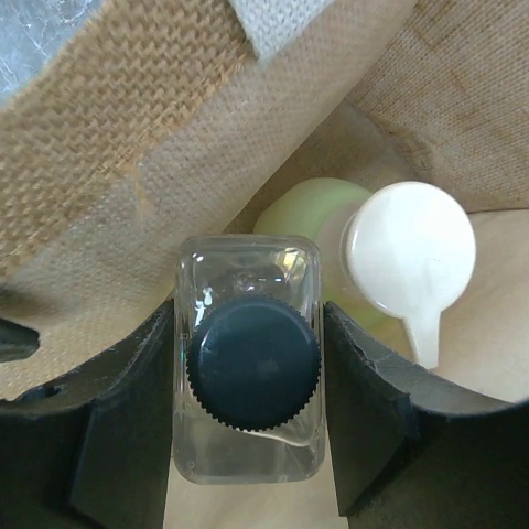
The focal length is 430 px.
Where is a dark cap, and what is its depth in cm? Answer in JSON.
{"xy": [252, 360], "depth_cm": 11.6}
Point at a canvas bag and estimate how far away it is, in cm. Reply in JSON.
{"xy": [158, 135], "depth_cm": 9.5}
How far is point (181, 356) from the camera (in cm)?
13.2
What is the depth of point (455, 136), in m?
0.240
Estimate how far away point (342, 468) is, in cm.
10.8
